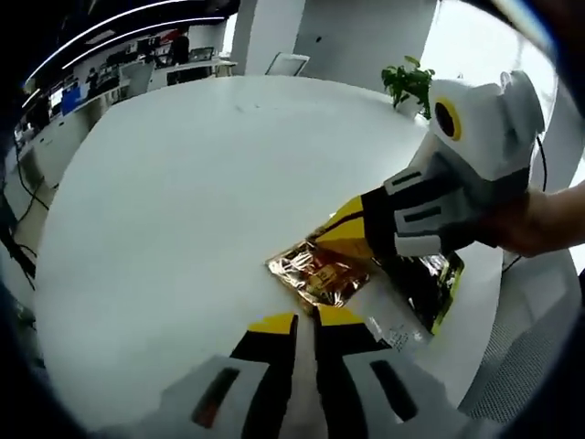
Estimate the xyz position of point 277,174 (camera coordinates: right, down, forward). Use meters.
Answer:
(-0.023, -0.053, 0.226)

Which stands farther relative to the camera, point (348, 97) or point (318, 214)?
point (348, 97)

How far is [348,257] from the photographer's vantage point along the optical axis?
0.164 metres

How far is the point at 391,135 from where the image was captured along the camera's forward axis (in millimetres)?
432

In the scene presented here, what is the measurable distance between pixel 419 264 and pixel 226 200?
0.683ft

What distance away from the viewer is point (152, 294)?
0.359 ft

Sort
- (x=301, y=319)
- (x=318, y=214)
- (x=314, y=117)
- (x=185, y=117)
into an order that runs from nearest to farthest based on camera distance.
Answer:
1. (x=301, y=319)
2. (x=318, y=214)
3. (x=185, y=117)
4. (x=314, y=117)

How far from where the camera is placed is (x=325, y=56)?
2.257 metres

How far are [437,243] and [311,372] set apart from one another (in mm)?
115

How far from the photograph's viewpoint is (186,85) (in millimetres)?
566

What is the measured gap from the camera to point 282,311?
0.126 metres

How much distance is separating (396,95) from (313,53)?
2.707m

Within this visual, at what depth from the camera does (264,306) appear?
0.412ft

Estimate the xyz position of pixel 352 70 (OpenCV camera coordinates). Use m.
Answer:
(0.815, -2.160, 2.132)

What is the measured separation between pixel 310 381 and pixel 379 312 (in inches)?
3.05

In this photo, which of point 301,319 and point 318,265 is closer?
point 301,319

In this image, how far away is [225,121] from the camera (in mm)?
317

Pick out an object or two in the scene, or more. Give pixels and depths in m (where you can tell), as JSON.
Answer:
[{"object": "white table", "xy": [174, 201], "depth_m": 0.172}, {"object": "white sachet", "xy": [388, 322], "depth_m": 0.127}, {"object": "chair", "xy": [539, 302]}, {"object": "crumpled gold foil sachet", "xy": [315, 272], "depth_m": 0.150}, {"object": "potted plant", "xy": [409, 80], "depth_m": 0.636}]
